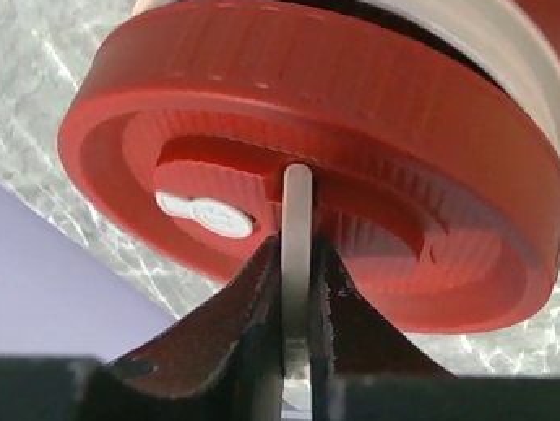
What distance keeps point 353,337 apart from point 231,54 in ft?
0.168

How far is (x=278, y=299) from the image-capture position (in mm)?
113

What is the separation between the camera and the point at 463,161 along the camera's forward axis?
10.6 cm

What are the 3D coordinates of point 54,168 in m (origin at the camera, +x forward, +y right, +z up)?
(0.322, -0.111, 0.021)

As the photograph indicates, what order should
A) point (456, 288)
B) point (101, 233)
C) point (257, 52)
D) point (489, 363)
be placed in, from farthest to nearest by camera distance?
point (101, 233), point (489, 363), point (456, 288), point (257, 52)

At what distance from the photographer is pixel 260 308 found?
0.330 ft

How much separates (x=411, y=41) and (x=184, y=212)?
0.244 feet

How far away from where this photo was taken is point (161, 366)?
0.078 metres

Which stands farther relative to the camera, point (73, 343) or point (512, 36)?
point (73, 343)

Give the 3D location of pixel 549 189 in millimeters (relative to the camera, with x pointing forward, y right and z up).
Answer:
(119, 52, 4)

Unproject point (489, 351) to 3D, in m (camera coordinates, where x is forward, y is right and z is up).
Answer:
(0.314, 0.105, -0.070)

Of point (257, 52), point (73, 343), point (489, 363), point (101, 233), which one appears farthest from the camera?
point (73, 343)

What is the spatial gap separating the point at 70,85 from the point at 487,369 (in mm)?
245

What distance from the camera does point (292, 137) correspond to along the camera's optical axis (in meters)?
0.115

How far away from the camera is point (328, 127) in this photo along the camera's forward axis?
10.4 centimetres

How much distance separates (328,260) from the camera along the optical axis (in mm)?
125

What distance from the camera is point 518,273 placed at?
13.3 cm

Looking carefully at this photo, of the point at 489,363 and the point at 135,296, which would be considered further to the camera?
the point at 135,296

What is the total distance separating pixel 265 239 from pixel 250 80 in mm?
49

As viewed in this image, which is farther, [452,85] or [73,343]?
[73,343]

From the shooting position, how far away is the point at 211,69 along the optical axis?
107 mm

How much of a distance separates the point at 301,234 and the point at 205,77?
36mm

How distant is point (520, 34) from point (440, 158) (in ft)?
0.114
